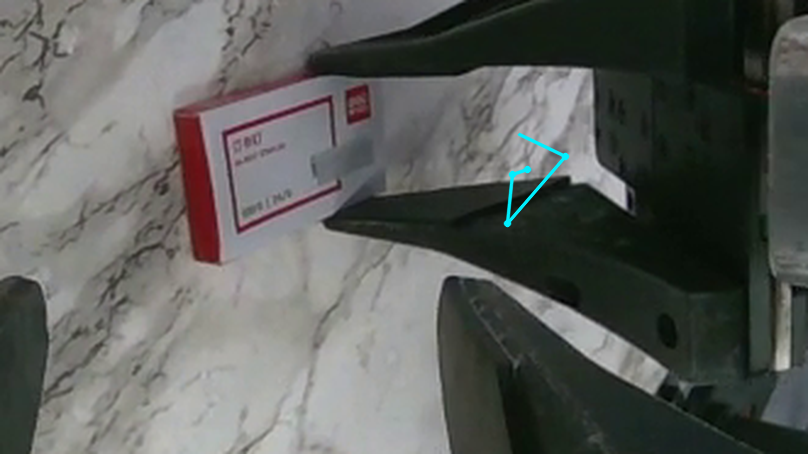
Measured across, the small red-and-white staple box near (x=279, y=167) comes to 4.0 centimetres.
